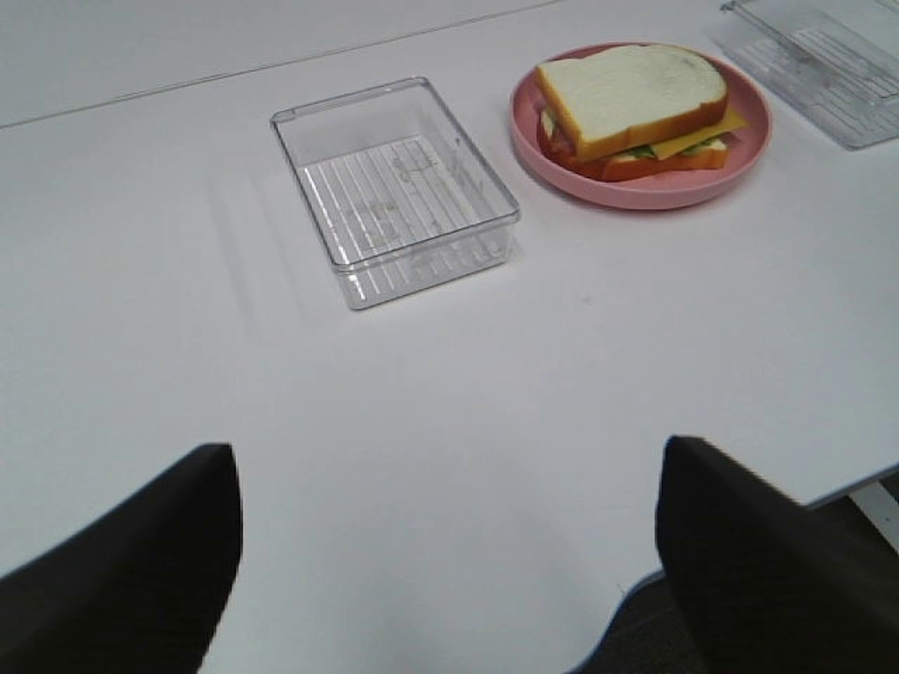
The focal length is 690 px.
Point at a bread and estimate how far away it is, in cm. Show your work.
Location: (615, 98)
Edge pixels: (554, 115), (715, 69)
Size in the image = √((715 − 554)² + (115 − 69)²) = 167 px
True size ≈ 13.7 cm
Depth = focal length × true size / size in the image = 690 × 13.7 / 167 = 56.6 cm
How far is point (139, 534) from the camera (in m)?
0.086
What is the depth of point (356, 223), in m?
0.533
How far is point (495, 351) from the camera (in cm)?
44.9
